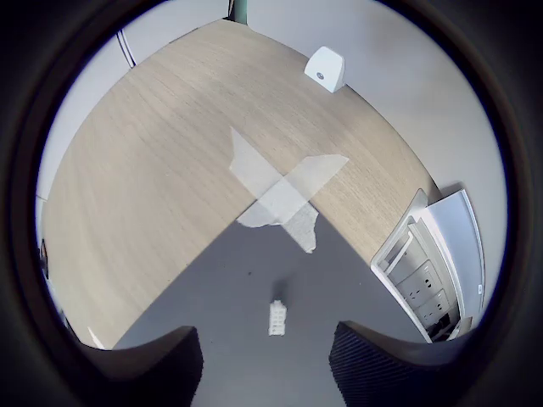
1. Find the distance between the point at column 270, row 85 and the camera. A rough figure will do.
approx. 23 cm
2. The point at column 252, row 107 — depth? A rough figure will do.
approx. 22 cm
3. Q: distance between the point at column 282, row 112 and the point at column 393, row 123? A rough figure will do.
approx. 12 cm
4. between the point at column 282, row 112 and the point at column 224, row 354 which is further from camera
the point at column 282, row 112
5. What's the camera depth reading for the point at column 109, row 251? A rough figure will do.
approx. 19 cm
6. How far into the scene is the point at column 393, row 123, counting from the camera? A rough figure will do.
approx. 20 cm
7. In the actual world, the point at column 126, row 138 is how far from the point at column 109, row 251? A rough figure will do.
approx. 13 cm
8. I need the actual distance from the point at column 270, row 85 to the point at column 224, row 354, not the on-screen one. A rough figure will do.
approx. 28 cm
